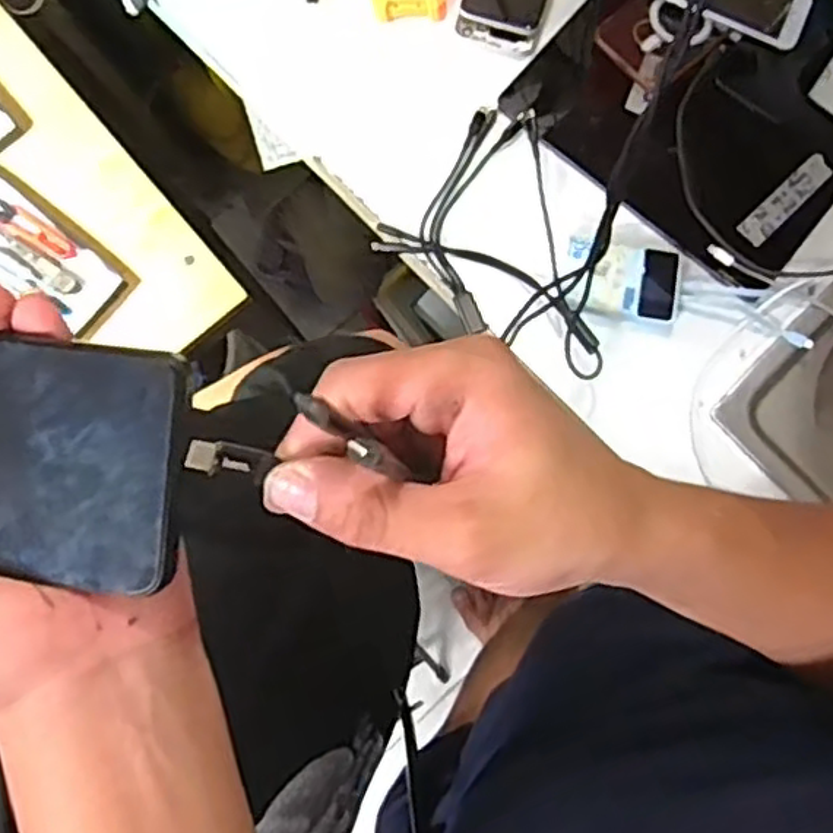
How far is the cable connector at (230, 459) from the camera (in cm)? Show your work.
Edge pixels: (185, 453), (271, 468)
Actual span ≈ 2.7 cm
Apparent span = √((271 − 185)² + (468 − 453)²) = 87 px
Focal length ≈ 830 px
Distance = focal length × actual span ÷ apparent span = 830 × 2.7 ÷ 87 = 25.8 cm
